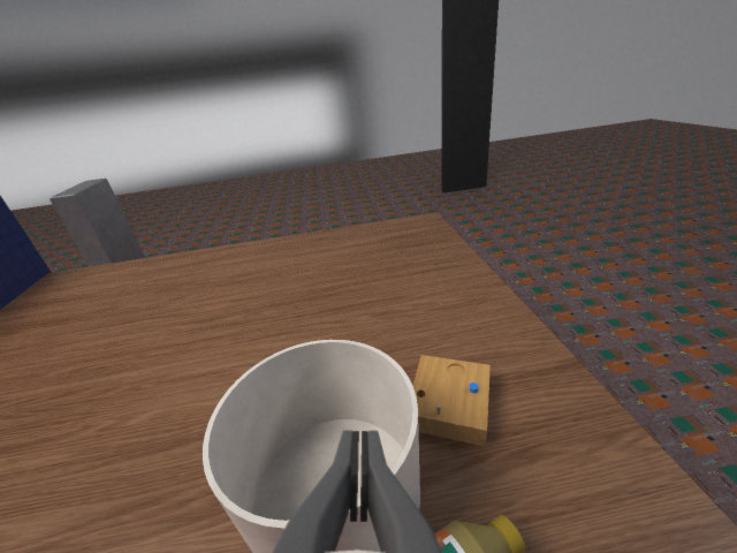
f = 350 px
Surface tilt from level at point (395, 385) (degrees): 89°
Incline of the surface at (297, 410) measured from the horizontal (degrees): 89°
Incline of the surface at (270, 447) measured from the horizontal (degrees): 89°
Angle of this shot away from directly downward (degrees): 59°
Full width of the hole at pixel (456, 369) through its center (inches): 1.0 inches
